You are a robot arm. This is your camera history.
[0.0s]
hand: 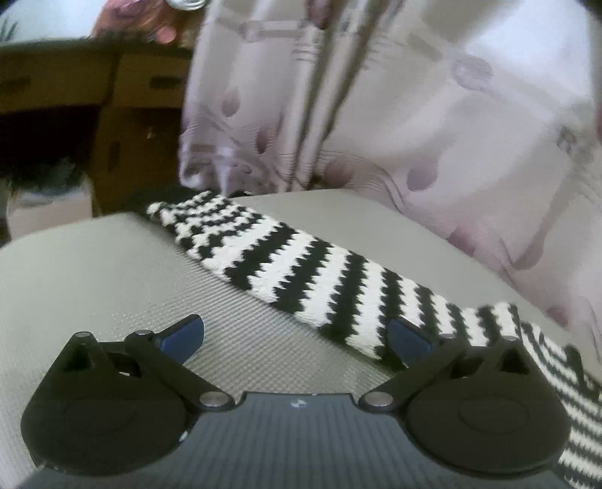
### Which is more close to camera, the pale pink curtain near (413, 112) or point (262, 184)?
pale pink curtain near (413, 112)

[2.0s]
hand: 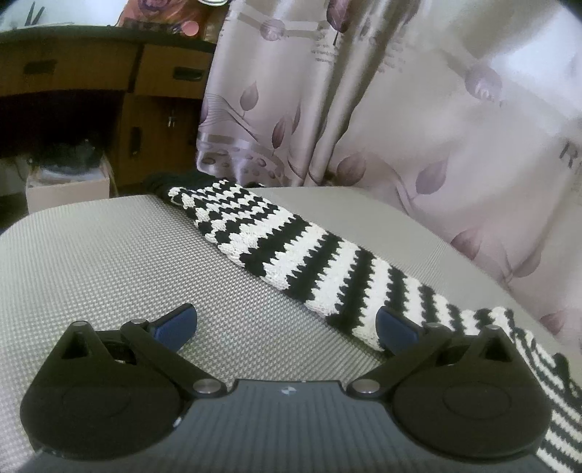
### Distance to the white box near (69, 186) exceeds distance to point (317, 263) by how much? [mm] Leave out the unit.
312

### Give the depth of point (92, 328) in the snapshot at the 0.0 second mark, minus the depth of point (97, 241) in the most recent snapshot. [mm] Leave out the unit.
-43

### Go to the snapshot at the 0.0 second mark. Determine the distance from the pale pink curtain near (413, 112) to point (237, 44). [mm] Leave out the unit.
507

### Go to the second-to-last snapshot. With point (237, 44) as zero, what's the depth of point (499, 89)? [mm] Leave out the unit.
-254

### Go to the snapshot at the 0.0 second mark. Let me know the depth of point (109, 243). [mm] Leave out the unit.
186

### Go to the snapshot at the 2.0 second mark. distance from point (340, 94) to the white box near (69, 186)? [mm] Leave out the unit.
715

